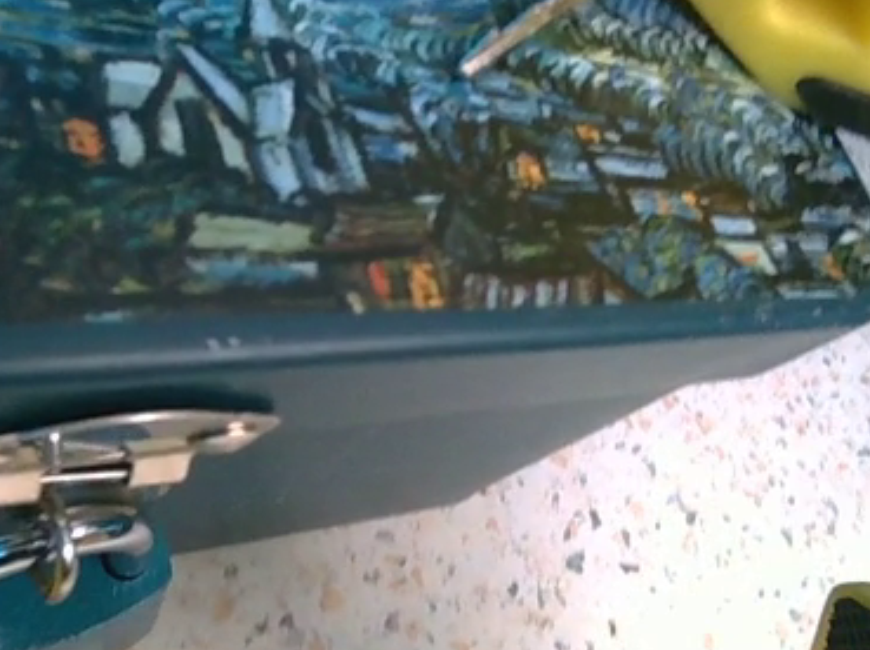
Versus the padlock at pixel (29, 597), is the key at pixel (559, 1) further right or further left in the image?

right

To reach the key at pixel (559, 1), which vertical direction in the picture must the padlock at pixel (29, 597) travel?

up

Would the gripper fingertips overshoot the key at pixel (559, 1) given a forward move of 32 mm?

yes

